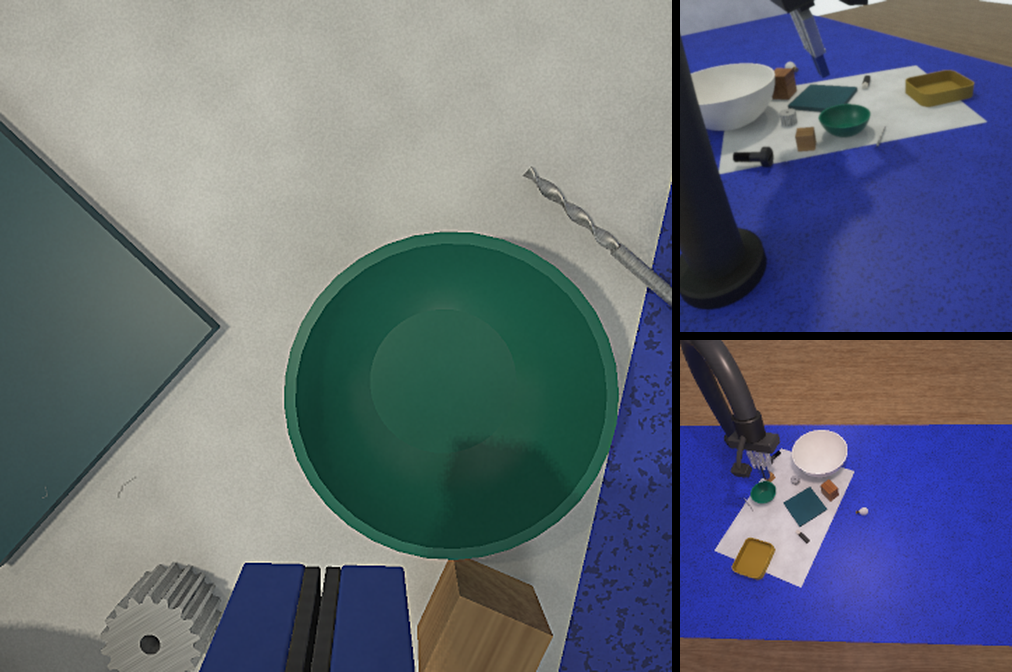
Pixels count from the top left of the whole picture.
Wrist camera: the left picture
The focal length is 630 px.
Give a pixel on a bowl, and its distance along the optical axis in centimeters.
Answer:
(451, 395), 18.7 centimeters

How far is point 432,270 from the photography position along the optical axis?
173mm

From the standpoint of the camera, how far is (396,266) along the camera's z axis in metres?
0.17

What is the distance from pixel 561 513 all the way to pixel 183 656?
0.12m

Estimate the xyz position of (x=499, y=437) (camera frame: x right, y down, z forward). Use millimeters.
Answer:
(49, 30, 185)

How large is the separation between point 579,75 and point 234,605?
6.55 inches

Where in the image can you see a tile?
(26,332)

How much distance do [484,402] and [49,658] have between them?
167 millimetres

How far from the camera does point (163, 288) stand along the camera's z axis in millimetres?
188

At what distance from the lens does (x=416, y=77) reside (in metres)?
0.18

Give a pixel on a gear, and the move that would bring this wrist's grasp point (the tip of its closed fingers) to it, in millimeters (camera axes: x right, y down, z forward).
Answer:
[164, 615], offset (-48, 40, 86)

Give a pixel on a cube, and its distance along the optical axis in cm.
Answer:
(482, 624), 16.8 cm

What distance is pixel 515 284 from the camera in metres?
0.17

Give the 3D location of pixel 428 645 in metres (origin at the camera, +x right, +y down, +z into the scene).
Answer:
(0.027, 0.088, 0.178)

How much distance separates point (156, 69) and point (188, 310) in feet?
0.24

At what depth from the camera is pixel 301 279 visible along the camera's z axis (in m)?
0.19

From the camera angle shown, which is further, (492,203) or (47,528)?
(47,528)

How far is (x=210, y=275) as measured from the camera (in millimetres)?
195

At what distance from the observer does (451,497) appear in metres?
0.18

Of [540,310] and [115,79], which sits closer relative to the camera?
[540,310]
